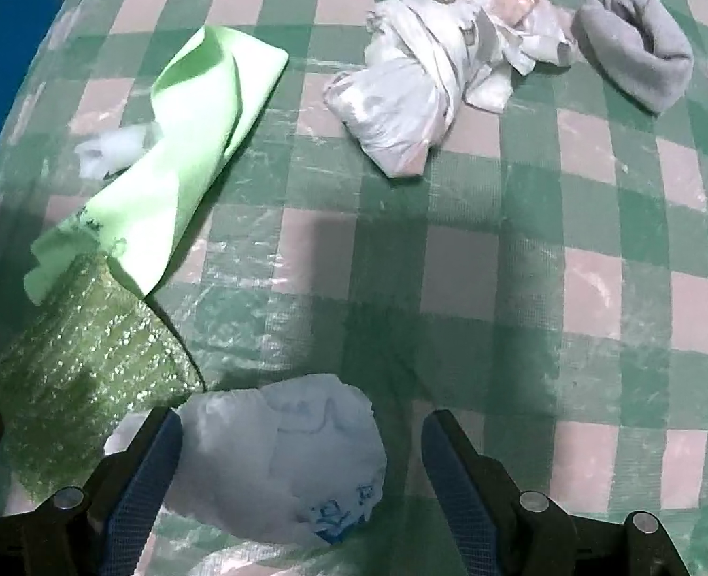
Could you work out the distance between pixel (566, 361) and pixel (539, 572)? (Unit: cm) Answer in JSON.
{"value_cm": 11.0}
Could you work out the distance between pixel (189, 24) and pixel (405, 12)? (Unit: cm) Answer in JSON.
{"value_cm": 12.2}
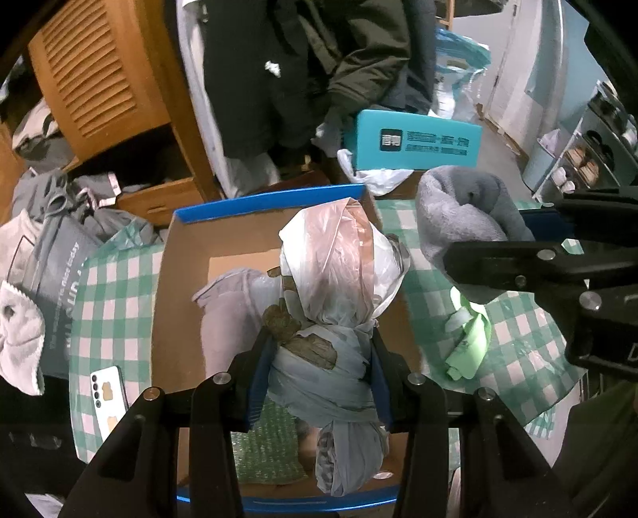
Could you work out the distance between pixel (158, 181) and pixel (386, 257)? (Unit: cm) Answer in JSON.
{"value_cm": 100.9}
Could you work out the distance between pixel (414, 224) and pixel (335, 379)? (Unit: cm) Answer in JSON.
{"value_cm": 32.5}
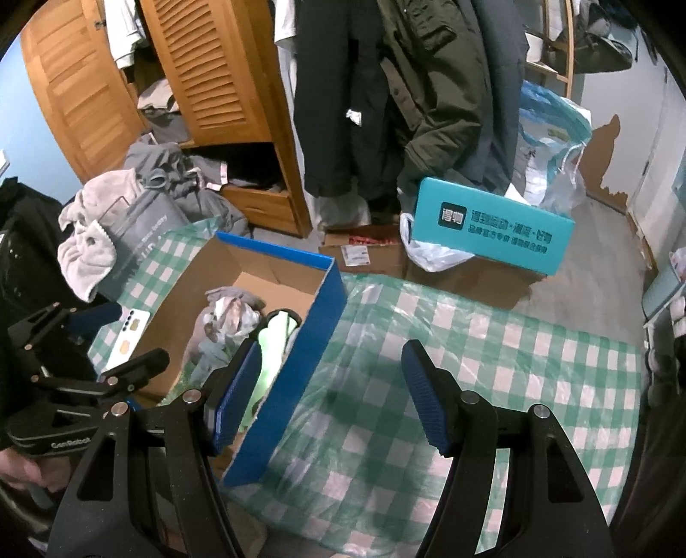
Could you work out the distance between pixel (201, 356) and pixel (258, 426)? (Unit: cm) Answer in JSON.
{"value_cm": 16.3}
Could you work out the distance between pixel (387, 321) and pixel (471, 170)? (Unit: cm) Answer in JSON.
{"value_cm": 34.4}
